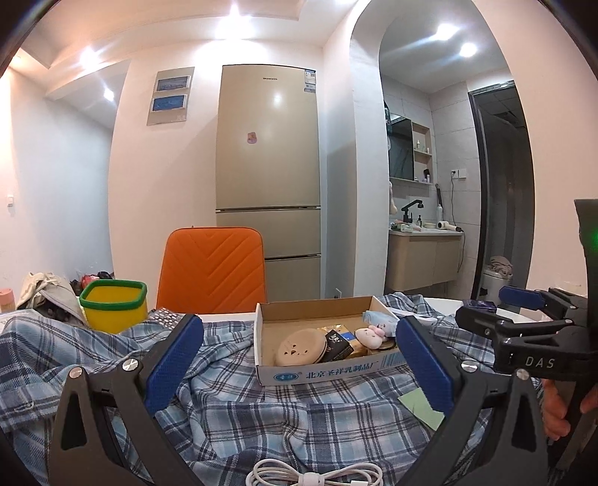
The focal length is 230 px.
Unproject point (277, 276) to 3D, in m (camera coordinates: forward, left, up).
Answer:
(1.152, 0.100, -0.137)

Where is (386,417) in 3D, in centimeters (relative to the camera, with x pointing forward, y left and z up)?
(19.6, -10.1, -19.2)

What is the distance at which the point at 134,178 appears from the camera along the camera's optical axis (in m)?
1.30

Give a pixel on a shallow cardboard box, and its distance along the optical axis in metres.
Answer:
(321, 374), 0.272 metres

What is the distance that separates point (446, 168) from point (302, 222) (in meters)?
1.72

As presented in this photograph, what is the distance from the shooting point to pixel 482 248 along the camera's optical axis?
1.54m

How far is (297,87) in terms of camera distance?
3.319 feet

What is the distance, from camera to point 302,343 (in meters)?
0.31

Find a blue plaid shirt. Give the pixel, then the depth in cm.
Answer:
(262, 419), 19.9 cm

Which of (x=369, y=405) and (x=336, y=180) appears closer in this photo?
(x=369, y=405)

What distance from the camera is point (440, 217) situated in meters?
1.83

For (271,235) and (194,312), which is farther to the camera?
(271,235)

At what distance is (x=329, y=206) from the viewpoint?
5.455 feet

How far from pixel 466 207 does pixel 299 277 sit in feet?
5.46

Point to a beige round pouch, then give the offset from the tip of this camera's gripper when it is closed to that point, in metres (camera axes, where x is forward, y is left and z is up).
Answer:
(301,345), offset (0.181, -0.005, -0.103)

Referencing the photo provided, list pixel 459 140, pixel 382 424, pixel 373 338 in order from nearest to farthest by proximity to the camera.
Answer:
pixel 382 424, pixel 373 338, pixel 459 140

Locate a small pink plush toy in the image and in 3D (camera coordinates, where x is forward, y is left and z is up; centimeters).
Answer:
(372, 334), at (31.1, -11.0, -12.4)

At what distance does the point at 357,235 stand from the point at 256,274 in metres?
0.84

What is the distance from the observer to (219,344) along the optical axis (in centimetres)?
34.1

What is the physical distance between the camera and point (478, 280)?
5.207 ft

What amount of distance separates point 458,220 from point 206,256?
6.862 ft

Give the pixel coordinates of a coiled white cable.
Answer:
[317,475]
